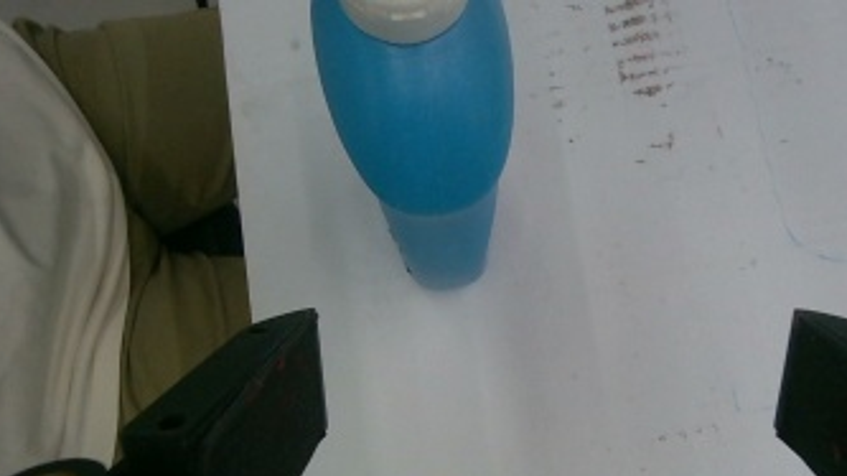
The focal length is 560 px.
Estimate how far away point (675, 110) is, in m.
0.323
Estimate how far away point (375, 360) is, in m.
0.296
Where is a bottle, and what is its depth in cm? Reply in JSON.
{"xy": [420, 120], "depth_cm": 14.2}
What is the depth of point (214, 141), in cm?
47.5
